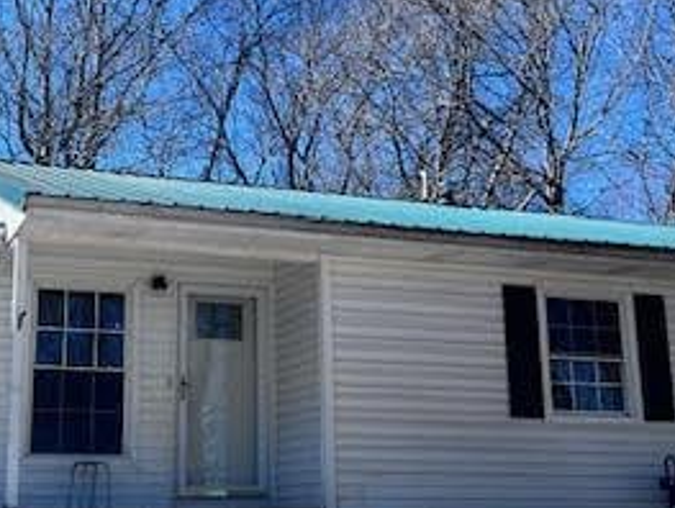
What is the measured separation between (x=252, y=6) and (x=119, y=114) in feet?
16.2

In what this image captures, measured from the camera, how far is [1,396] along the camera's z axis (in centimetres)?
1065

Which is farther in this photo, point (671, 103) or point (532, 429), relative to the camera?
point (532, 429)

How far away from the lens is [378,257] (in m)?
10.5

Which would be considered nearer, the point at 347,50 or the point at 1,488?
the point at 1,488

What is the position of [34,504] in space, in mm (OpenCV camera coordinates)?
(-2702, 2228, 10539)

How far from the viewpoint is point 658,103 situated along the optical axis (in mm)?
7678

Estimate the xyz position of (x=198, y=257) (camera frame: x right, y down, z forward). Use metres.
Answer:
(-1.34, 0.03, 11.38)

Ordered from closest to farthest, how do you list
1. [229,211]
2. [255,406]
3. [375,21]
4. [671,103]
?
[671,103] < [229,211] < [255,406] < [375,21]

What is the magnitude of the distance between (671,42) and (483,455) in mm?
5305

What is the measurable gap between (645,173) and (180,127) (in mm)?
9276

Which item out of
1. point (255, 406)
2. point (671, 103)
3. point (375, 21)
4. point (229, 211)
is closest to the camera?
point (671, 103)

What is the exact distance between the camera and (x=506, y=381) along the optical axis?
1104cm

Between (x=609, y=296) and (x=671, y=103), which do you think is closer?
(x=671, y=103)

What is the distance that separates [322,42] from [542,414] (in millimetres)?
15467

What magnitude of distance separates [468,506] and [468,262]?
217cm

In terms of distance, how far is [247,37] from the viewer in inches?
1015

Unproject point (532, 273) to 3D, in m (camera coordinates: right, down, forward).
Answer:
(1.82, 0.18, 11.28)

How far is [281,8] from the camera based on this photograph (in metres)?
26.0

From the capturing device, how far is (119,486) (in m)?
10.9

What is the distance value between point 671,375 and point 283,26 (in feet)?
52.5

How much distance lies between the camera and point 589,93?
1822 centimetres

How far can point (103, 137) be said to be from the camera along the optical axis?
2241cm
